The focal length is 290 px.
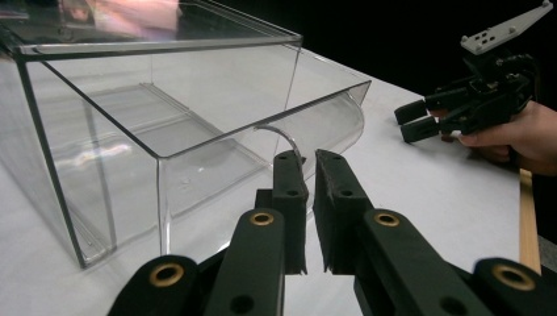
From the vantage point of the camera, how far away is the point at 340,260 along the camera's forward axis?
0.081 meters

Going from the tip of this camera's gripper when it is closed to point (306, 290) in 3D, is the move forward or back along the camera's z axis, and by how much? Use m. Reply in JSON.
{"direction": "forward", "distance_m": 0.052}

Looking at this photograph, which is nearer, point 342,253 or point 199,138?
point 342,253

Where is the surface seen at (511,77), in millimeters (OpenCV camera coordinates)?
(254, -89, 309)

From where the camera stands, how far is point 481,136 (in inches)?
12.96

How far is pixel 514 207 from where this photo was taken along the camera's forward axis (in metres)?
0.292

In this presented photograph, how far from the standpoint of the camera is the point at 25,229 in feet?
0.519

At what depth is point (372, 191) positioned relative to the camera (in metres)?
0.261

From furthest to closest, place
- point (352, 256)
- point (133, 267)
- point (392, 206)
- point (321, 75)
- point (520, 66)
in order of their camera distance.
point (520, 66), point (392, 206), point (321, 75), point (133, 267), point (352, 256)

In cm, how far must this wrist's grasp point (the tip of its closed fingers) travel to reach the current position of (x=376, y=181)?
18.5

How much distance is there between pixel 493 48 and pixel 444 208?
0.184 metres

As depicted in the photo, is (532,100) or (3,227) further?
(532,100)

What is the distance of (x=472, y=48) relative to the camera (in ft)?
1.035

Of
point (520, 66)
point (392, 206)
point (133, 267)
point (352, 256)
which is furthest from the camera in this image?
point (520, 66)

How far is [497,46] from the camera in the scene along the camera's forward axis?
0.990ft

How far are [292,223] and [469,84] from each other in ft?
1.250

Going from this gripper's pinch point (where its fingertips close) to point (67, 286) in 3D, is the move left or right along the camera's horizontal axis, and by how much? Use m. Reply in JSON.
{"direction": "left", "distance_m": 0.113}

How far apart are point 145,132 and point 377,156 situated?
0.241 m

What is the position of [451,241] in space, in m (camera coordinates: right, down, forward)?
(0.139, 0.067, 0.228)

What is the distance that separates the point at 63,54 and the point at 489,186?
1.264 ft

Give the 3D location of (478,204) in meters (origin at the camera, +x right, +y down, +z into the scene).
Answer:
(0.199, 0.046, 0.282)

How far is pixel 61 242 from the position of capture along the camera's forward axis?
0.156 metres

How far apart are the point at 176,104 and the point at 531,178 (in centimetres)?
48.6

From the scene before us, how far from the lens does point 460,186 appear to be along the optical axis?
303 millimetres

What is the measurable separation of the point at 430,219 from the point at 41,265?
27.2 cm

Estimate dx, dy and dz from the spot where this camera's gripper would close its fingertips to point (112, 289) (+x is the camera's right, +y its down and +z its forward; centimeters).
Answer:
(-9.4, 5.9, 3.0)

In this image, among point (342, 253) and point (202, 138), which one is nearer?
point (342, 253)
